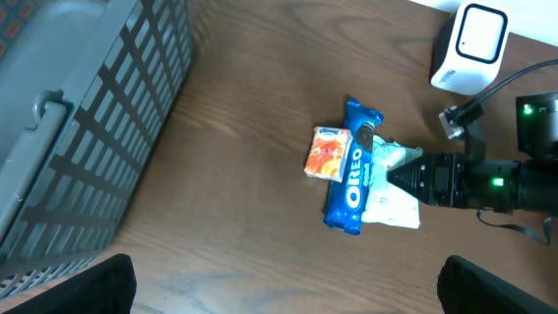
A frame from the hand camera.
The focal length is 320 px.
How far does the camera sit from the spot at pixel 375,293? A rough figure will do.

~44 cm

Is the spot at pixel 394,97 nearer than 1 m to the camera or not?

yes

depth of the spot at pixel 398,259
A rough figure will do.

~45 cm

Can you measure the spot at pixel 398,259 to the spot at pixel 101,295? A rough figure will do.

~44 cm

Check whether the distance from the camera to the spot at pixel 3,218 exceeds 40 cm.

no

